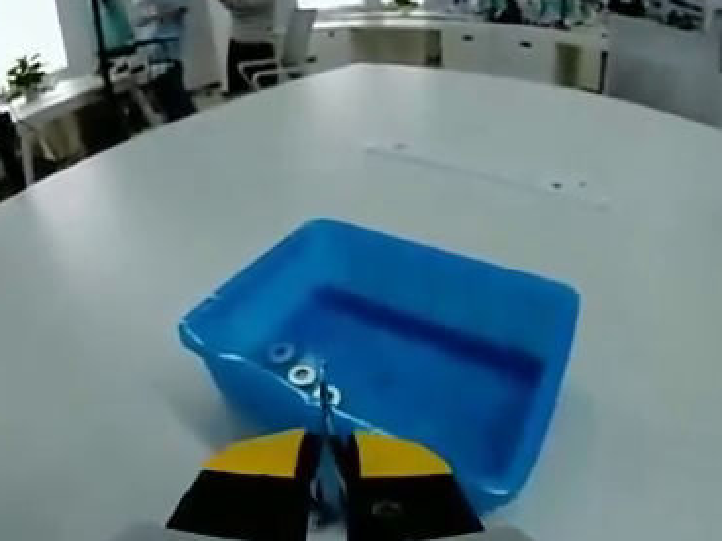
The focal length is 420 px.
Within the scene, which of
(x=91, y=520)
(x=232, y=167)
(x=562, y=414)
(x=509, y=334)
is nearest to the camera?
(x=91, y=520)

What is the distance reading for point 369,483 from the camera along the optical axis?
77 millimetres

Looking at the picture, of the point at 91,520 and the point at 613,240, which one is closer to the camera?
the point at 91,520

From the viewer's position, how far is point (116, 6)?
3.744 ft

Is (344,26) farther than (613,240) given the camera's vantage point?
Yes

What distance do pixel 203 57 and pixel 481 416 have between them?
4595 mm

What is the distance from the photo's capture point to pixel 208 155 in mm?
524

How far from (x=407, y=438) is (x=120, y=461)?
14.8 centimetres

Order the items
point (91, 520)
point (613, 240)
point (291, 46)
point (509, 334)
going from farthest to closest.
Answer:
point (291, 46) > point (613, 240) > point (509, 334) > point (91, 520)

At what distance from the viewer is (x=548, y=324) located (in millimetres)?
204

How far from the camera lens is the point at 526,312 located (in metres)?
0.21

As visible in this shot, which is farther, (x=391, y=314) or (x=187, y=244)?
(x=187, y=244)

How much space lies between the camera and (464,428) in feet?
0.63

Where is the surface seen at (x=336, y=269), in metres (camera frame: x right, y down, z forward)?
(-0.016, 0.000, 0.267)

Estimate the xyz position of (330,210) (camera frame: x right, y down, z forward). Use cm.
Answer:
(-2.8, -5.5, 38.0)

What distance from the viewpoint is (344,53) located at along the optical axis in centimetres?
261.1

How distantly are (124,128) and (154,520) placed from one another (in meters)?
2.08

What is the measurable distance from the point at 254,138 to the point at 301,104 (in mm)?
189

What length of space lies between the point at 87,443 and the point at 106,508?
0.05m

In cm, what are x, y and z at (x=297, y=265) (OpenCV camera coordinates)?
(-3.9, -0.3, 25.4)

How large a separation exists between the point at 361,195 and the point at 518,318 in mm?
230

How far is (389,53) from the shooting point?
113.47 inches

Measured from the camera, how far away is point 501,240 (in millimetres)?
328
